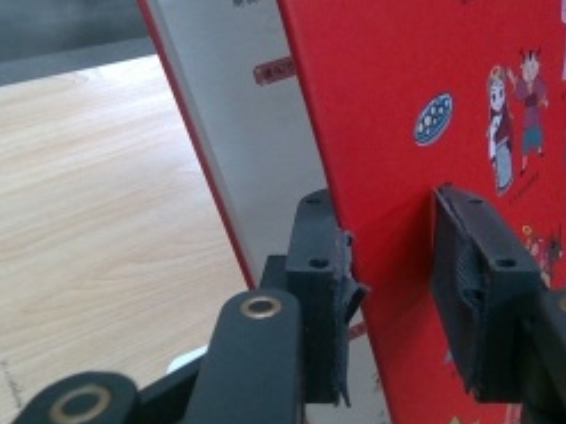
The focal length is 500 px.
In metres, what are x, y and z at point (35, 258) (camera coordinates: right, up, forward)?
(-0.150, -0.029, 0.322)

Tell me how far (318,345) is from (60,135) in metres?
0.39

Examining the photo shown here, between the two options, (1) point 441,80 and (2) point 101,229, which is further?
(2) point 101,229

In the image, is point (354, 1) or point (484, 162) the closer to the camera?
point (354, 1)

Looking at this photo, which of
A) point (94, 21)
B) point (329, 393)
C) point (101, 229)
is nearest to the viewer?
point (329, 393)

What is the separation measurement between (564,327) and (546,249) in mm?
116

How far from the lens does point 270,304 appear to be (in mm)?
69

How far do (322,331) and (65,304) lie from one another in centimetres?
26.4

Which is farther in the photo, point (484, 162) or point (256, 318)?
point (484, 162)

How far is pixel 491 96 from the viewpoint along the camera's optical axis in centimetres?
11.5

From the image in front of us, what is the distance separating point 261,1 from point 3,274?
0.29 meters

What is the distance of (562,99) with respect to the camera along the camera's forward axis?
0.15 m

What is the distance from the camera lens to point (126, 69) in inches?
19.40

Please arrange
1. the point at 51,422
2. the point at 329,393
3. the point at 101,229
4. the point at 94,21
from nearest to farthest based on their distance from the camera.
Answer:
the point at 51,422, the point at 329,393, the point at 101,229, the point at 94,21

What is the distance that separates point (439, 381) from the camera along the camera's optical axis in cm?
11.2

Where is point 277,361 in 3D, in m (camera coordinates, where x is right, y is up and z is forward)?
(0.000, -0.017, 0.059)

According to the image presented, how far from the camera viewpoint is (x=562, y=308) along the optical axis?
0.06m

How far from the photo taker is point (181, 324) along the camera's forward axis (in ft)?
0.97

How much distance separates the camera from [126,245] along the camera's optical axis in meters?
0.34

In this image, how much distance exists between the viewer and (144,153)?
40.6 centimetres

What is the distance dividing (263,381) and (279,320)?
0.01 metres

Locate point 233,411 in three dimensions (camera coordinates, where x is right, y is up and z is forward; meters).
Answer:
(-0.005, -0.021, 0.052)

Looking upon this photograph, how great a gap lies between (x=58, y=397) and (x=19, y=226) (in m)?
0.31
